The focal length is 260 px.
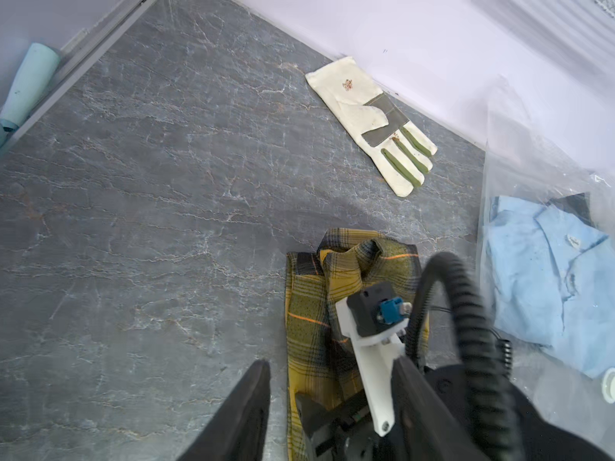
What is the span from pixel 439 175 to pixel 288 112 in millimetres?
295

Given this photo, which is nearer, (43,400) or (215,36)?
(43,400)

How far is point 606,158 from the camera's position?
534mm

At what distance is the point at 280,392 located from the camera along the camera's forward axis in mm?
282

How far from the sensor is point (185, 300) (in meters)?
0.285

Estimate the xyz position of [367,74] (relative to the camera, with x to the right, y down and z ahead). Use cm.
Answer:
(12.4, -29.8, 51.6)

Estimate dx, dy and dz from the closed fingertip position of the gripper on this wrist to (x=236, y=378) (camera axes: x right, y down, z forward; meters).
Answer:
(-0.079, 0.094, 0.180)

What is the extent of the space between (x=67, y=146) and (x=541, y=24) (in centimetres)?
68.3

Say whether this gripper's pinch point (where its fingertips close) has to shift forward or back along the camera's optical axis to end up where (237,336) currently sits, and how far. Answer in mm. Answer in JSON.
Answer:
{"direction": "forward", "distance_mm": 192}

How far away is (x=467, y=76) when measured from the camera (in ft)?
1.570

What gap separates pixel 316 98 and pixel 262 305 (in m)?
0.327

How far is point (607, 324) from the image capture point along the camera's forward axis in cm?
40.9

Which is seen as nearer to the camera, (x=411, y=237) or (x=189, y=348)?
(x=189, y=348)

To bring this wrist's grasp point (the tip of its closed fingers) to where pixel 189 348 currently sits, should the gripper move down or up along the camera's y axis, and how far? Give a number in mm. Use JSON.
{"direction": "down", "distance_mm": 63}

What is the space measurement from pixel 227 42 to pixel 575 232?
0.690 meters

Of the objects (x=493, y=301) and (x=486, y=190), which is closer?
(x=493, y=301)

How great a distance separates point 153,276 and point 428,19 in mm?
550

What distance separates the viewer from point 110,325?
0.856 feet

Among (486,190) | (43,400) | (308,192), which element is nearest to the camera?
(43,400)

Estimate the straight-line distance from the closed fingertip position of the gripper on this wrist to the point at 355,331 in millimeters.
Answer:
77

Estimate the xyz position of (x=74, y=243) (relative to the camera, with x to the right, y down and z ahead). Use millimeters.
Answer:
(-231, 12, 275)

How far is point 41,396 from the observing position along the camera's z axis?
0.234 metres

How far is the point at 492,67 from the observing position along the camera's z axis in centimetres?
45.4

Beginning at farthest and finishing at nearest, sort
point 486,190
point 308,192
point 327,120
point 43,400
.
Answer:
1. point 486,190
2. point 327,120
3. point 308,192
4. point 43,400

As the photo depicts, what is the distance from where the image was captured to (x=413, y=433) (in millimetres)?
72

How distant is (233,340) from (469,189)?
1.572 feet

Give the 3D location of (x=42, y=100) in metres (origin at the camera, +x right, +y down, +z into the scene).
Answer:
(-0.299, -0.138, 0.313)
